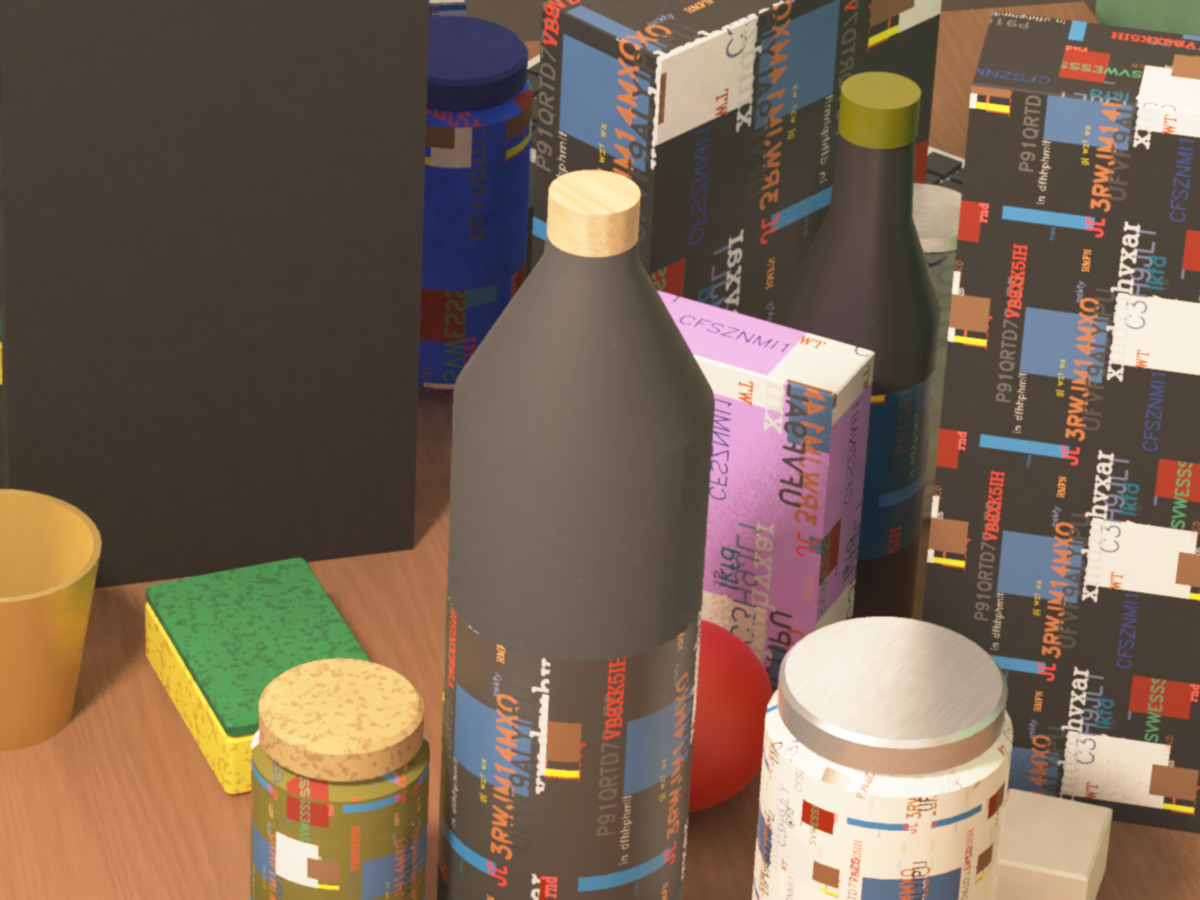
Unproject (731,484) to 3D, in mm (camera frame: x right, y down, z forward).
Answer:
(49, 13, 1888)

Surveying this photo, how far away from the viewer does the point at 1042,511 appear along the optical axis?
1838mm

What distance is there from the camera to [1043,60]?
1771mm

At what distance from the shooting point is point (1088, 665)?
1868 mm

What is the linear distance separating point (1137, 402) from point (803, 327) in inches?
6.81

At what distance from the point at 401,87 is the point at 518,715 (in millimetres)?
313

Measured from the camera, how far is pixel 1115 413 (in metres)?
1.811

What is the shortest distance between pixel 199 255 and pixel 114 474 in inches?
3.96

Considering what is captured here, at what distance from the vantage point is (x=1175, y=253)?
177.3 centimetres

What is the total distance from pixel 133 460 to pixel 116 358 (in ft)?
0.157

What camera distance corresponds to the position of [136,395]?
6.446ft

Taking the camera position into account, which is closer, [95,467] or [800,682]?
[800,682]

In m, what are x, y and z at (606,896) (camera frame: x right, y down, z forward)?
(0.002, 0.155, 1.758)

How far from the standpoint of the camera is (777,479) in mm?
1878

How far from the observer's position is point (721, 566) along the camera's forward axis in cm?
190.9

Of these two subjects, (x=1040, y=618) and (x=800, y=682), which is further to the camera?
(x=1040, y=618)

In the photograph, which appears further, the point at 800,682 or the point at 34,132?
the point at 34,132
